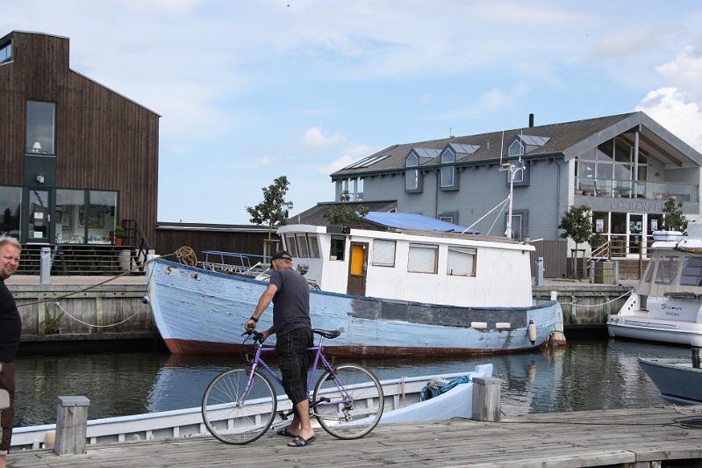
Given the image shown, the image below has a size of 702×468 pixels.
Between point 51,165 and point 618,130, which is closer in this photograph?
point 51,165

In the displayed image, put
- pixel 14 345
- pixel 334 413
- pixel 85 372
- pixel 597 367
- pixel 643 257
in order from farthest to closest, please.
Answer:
1. pixel 643 257
2. pixel 597 367
3. pixel 85 372
4. pixel 334 413
5. pixel 14 345

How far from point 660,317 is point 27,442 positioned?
21.9 meters

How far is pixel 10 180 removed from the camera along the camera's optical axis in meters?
29.7

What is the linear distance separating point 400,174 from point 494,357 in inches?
944

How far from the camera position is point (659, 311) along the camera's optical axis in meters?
26.7

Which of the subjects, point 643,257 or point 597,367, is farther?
point 643,257

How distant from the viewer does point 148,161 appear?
31.9 m

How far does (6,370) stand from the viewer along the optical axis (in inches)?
248

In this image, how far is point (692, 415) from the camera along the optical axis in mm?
10094

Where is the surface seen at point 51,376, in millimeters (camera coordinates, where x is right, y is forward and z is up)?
(-6545, 18219, -3105)

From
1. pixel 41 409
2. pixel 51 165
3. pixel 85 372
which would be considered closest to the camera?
pixel 41 409

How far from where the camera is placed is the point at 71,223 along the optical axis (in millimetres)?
30516

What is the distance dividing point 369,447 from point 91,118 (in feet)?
84.4

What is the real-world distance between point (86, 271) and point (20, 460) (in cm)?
2218

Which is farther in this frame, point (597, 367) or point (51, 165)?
point (51, 165)

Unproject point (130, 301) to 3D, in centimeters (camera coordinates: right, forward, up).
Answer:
(-602, 2277, -184)

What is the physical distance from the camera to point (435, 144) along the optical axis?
4988 cm

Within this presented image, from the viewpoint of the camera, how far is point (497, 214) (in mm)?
40844

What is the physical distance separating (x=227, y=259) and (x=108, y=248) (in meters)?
4.99

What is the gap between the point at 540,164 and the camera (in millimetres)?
39688

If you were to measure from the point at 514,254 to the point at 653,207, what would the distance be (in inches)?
777

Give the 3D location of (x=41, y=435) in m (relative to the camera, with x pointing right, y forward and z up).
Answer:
(-3.48, 9.40, -2.27)
